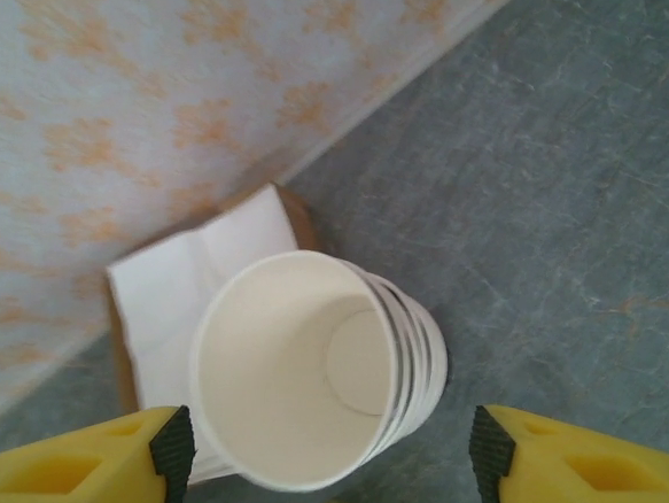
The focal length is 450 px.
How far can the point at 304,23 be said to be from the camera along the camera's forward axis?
1.147 feet

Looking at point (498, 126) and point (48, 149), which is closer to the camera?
point (48, 149)

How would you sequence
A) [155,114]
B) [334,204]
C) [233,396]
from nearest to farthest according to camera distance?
1. [233,396]
2. [155,114]
3. [334,204]

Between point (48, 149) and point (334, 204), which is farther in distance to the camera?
point (334, 204)

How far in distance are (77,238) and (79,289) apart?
8.4cm

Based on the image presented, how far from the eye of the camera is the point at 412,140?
1.323 ft

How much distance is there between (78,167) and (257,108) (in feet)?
0.503

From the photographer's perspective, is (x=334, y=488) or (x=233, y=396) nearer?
(x=233, y=396)

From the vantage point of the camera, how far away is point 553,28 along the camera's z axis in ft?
1.230

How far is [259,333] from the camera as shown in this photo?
21.4 cm

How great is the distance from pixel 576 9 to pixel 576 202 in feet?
0.549

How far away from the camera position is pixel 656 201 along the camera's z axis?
1.034 ft

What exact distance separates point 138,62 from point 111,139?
2.68 inches

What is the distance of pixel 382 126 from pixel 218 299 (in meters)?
0.284

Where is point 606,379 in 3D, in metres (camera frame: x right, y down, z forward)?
(0.184, 0.087, 0.302)

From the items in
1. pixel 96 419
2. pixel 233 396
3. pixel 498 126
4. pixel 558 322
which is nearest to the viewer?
pixel 233 396

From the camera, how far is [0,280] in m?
0.402

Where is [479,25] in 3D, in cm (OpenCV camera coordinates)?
(13.0, -20.3, 40.4)

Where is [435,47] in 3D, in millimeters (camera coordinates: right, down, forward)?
(95, -192, 424)

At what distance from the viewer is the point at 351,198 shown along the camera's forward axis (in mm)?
414

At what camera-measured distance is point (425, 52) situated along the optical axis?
42.6 cm

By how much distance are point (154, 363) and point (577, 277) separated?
0.360 metres

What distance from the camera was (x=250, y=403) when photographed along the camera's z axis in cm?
19.9
